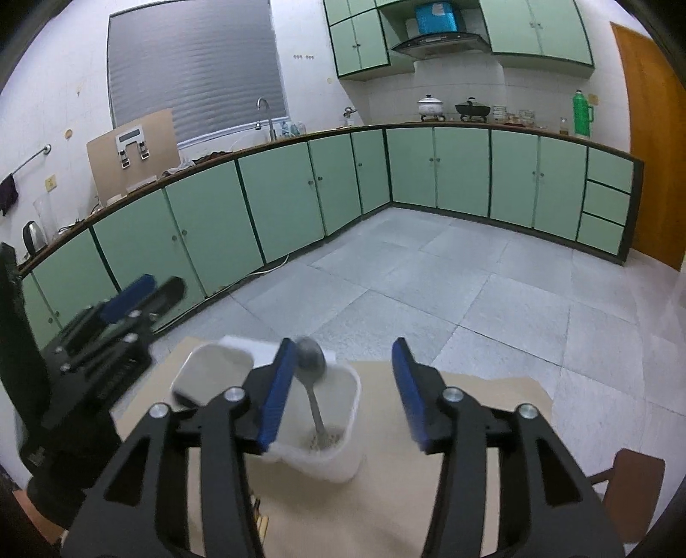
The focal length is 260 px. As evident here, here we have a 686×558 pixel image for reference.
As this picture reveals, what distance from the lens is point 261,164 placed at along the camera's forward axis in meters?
1.374

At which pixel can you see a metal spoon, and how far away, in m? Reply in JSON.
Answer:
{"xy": [312, 369], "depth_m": 0.182}

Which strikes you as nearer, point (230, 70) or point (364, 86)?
point (230, 70)

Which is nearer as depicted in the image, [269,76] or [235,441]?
[235,441]

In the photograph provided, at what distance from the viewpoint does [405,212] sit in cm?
221.3

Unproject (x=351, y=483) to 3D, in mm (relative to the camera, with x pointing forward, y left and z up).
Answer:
(198, -7, -194)

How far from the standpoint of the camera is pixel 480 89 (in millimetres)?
1595

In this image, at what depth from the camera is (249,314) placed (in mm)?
1303

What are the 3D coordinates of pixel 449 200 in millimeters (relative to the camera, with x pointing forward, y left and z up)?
(1957, -861, 655)

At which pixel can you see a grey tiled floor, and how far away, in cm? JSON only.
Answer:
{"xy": [450, 279], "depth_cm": 130.1}

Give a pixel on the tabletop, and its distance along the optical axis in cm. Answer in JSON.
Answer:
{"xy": [429, 472], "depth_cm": 19.3}

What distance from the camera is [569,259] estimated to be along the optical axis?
124.8 centimetres

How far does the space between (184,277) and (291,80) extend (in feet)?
6.116

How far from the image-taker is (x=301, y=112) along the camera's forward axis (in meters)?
1.979

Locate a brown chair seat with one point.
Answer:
(635, 481)

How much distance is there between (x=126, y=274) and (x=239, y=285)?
0.728m

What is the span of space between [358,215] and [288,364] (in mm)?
2059

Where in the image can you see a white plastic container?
[343, 441]

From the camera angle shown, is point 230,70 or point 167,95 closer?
point 167,95

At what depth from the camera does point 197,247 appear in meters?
1.267

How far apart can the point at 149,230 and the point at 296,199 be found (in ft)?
3.031

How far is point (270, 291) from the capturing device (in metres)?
1.461
